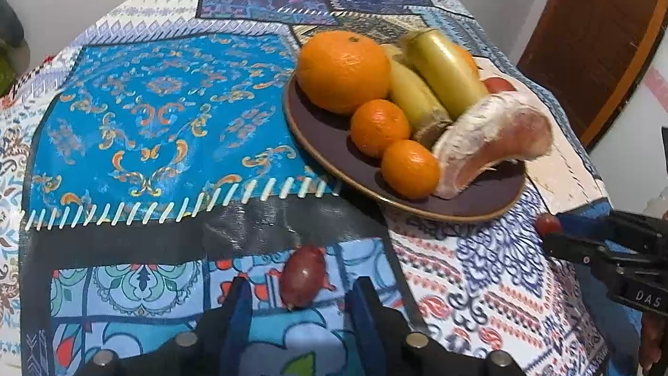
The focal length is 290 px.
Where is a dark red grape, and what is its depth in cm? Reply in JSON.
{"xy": [303, 272], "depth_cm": 12.5}
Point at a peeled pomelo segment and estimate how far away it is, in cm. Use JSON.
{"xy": [500, 128], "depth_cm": 13.8}
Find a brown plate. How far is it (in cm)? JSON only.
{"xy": [322, 133], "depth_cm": 18.3}
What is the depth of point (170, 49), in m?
0.251
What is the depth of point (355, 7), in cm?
38.9
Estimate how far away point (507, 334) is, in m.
0.122
